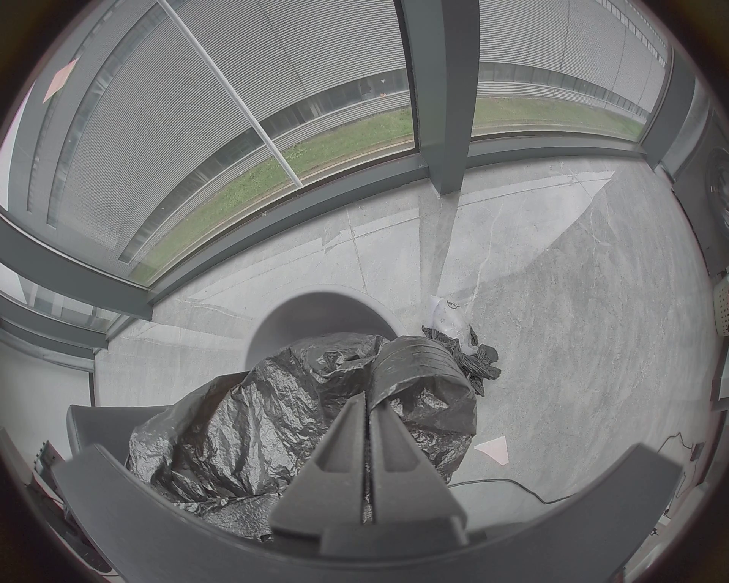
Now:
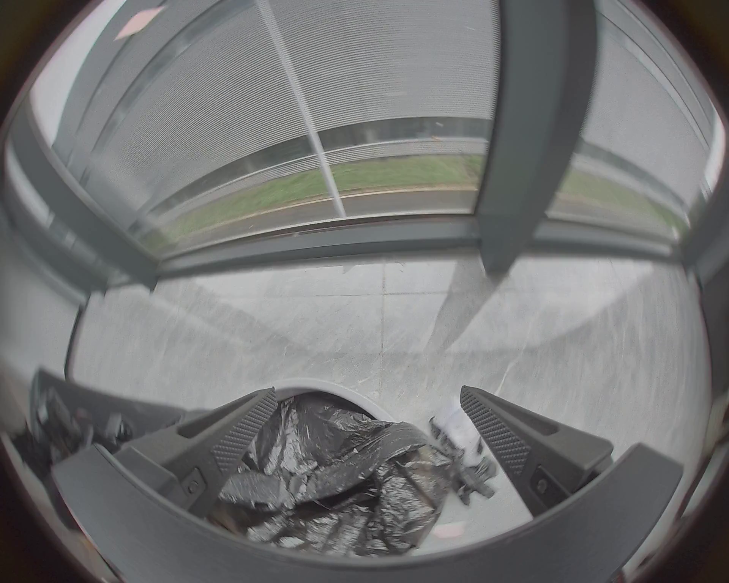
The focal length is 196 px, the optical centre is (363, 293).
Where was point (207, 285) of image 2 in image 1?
[198, 289]
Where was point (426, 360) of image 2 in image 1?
[405, 280]
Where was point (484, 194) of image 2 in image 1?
[419, 128]
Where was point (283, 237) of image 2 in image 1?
[253, 221]
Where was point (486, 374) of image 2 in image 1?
[462, 277]
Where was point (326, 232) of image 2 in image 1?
[290, 203]
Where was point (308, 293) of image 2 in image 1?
[290, 260]
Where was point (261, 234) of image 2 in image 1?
[233, 226]
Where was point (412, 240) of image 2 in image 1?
[365, 186]
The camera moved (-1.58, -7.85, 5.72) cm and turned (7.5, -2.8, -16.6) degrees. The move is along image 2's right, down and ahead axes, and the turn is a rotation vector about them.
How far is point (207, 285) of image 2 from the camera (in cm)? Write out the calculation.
Match in image 1: (198, 289)
Lens distortion: too large to triangulate
Depth ≈ 60.1 cm
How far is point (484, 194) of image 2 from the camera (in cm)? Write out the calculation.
Match in image 1: (419, 128)
Lens distortion: too large to triangulate
Depth ≈ 37.5 cm
